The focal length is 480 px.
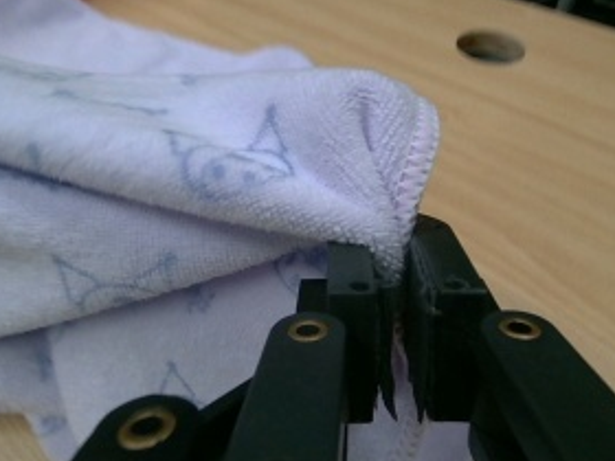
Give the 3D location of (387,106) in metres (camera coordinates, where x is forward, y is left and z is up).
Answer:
(0.117, -0.020, 0.031)

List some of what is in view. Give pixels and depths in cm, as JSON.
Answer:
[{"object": "towel", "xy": [154, 176], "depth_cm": 10.8}]

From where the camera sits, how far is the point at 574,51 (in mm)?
326

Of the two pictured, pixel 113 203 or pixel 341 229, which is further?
pixel 113 203

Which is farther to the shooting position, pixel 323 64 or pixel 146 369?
pixel 323 64

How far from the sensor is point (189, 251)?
12.2 centimetres

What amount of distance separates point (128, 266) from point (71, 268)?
0.016 metres

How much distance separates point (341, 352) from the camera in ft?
0.213

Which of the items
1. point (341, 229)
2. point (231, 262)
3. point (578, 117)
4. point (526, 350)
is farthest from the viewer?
point (578, 117)

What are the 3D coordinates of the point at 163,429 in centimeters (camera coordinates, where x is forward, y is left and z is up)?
(5.9, 1.7, -2.4)

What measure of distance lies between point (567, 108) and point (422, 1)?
6.47 inches

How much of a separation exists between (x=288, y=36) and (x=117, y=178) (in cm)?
27.2

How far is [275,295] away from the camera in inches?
5.42

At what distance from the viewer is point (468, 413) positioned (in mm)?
77

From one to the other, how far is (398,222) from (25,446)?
155 mm

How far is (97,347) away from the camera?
0.512 feet

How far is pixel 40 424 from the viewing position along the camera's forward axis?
172 mm

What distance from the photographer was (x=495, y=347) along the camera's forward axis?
6.4 cm
